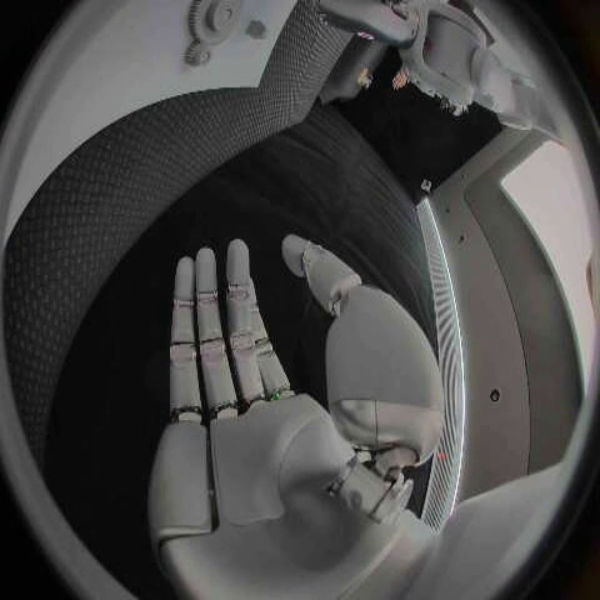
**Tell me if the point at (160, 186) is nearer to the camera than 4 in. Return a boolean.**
false

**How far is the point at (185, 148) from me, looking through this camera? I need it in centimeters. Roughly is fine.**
17 cm

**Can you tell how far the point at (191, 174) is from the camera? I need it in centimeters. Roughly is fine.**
22 cm

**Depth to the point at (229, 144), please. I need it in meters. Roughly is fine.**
0.26 m

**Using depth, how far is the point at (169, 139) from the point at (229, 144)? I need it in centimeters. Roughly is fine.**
16 cm

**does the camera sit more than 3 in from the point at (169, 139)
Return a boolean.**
true

